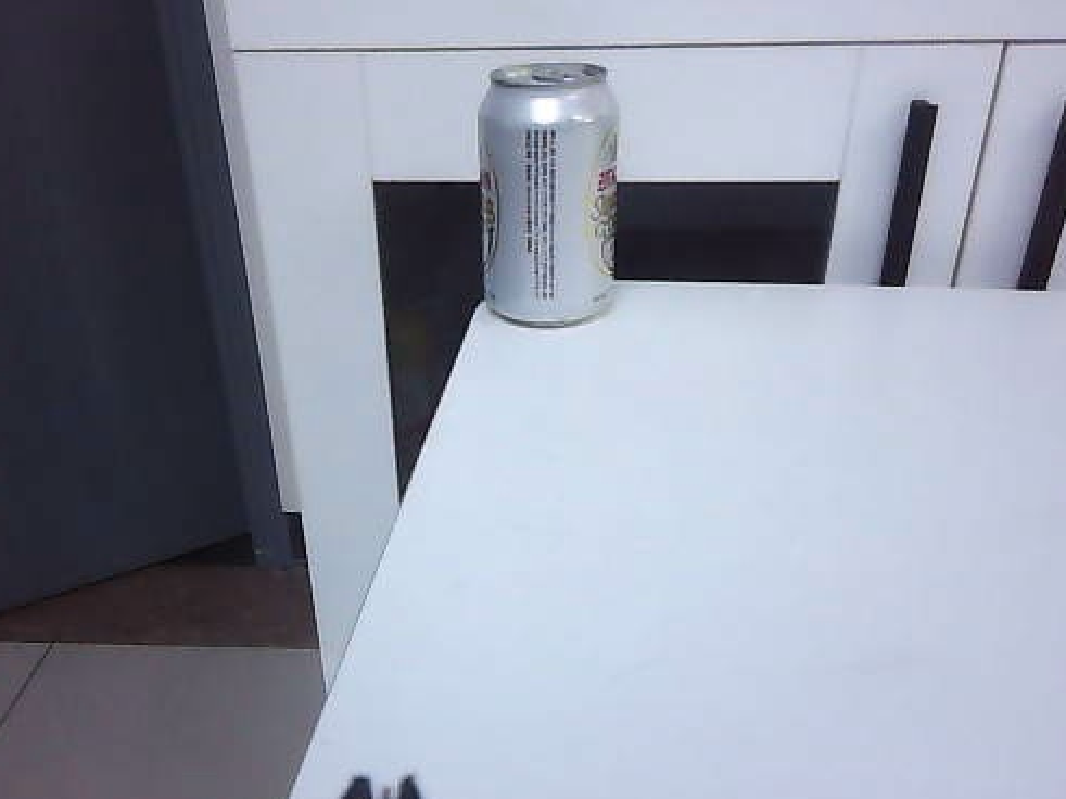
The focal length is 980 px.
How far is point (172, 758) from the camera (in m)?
1.28
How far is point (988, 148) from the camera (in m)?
0.51
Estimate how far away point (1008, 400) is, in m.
0.40
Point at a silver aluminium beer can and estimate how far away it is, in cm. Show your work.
Position in the image: (550, 116)
Opposite edges: (548, 64), (548, 324)
Size in pixels = 324 - 64 = 260 px
Actual size ~ 11.9 cm
Distance = focal length * actual size / size in pixels = 980 * 11.9 / 260 = 44.9 cm
